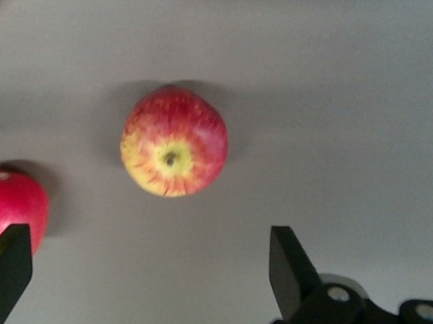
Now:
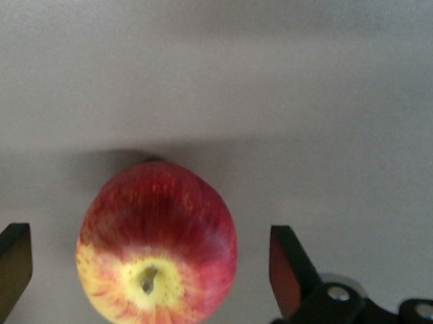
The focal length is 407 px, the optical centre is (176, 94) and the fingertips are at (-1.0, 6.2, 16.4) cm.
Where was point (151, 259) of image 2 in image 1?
[173, 143]
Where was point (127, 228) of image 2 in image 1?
[159, 123]
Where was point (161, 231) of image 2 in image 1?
[181, 125]
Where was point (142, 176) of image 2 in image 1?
[168, 92]
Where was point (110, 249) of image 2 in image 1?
[147, 136]
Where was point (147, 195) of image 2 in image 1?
[172, 103]
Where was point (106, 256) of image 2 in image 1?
[144, 141]
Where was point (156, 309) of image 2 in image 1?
[174, 178]
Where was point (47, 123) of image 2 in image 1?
[96, 59]
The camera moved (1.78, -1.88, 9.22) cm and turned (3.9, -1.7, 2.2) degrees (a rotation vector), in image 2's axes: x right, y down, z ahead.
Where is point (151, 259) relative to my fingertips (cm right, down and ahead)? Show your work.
Match in image 1: (173, 143)
Lens distortion: small
Without the rotation = (173, 143) rotated by (-3.9, 1.7, -2.2) degrees = (188, 171)
Shift in y = 171 − 259 = -88 px
Pixels from centre = 171 − 94 = 77 px
Depth = (focal length × move down − pixels from centre × move ahead) / shift = (407 × (-1.88) − 77 × 9.22) / (-88) = (-765.16 − 709.94) / (-88) = -1475.1 / (-88) = 16.8 cm
Right of the camera = (x − centre x) × depth / focal length = (151 − 176) × 16.8 / 407 = -1.0 cm
Down from the camera = (y − centre y) × depth / focal length = (259 − 94) × 16.8 / 407 = 6.8 cm
From the fingertips = (right, down, depth) − fingertips = (-1.0, 6.8, 16.8) − (-1.0, 6.2, 16.4) = (0.0, 0.6, 0.4) cm
Between the fingers? yes
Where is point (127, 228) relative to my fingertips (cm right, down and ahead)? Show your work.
Match in image 1: (159, 123)
Lens distortion: small
Without the rotation = (159, 123) rotated by (-3.9, 1.7, -2.2) degrees = (173, 151)
Shift in y = 151 − 228 = -77 px
Pixels from centre = 151 − 94 = 57 px
Depth = (focal length × move down − pixels from centre × move ahead) / shift = (407 × (-1.88) − 57 × 9.22) / (-77) = (-765.16 − 525.54) / (-77) = -1290.7 / (-77) = 16.8 cm
Right of the camera = (x − centre x) × depth / focal length = (127 − 176) × 16.8 / 407 = -2.0 cm
Down from the camera = (y − centre y) × depth / focal length = (228 − 94) × 16.8 / 407 = 5.5 cm
From the fingertips = (right, down, depth) − fingertips = (-2.0, 5.5, 16.8) − (-1.0, 6.2, 16.4) = (-1.0, -0.7, 0.4) cm
Between the fingers? yes
